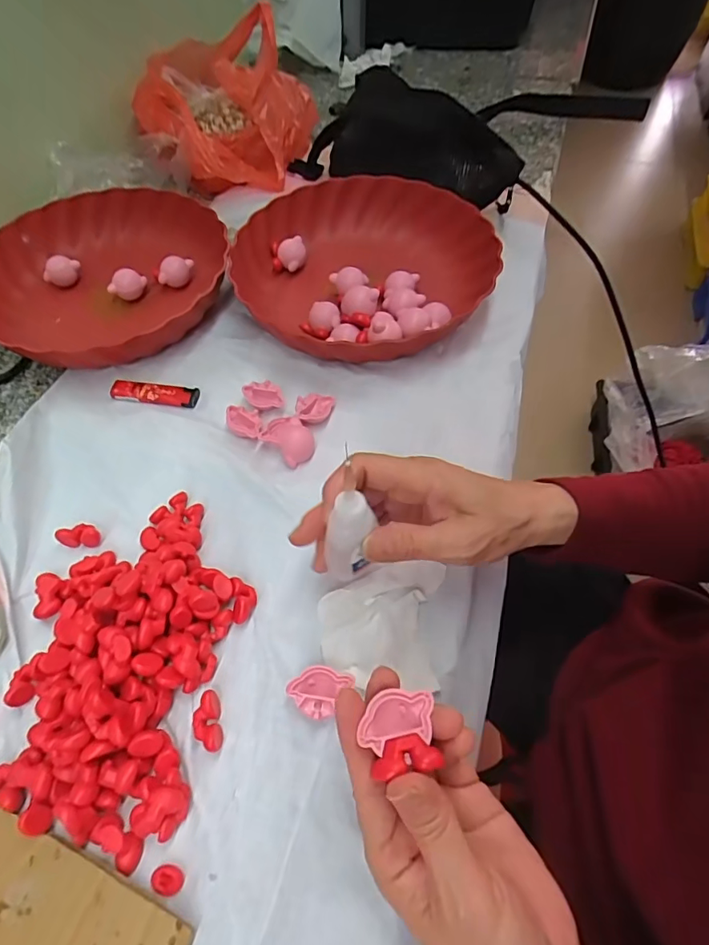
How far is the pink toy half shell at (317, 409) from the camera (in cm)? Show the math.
Opposite edges: (295, 408), (334, 408)
True size: about 3.3 cm
Size in pixels = 334 - 295 = 39 px
Focal length: about 490 px
Distance = focal length * true size / size in pixels = 490 * 3.3 / 39 = 41.5 cm
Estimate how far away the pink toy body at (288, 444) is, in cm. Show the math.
Opposite edges: (271, 420), (310, 459)
True size: about 4.3 cm
Size in pixels = sqrt((310 - 271)^2 + (459 - 420)^2) = 55 px
Distance = focal length * true size / size in pixels = 490 * 4.3 / 55 = 38.3 cm
